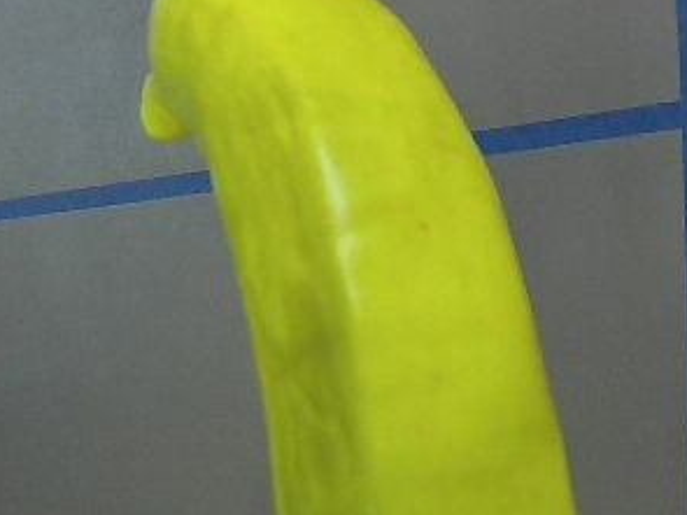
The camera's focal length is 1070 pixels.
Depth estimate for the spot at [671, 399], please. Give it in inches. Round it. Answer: 13 inches or so.
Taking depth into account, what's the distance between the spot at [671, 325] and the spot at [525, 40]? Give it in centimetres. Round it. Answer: My estimate is 12 centimetres.
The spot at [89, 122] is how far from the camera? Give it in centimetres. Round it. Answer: Looks like 49 centimetres.
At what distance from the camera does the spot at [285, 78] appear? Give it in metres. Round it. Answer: Somewhere near 0.11 metres.
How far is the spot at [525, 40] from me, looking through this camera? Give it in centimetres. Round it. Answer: About 39 centimetres.
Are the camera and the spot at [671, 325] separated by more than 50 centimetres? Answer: No
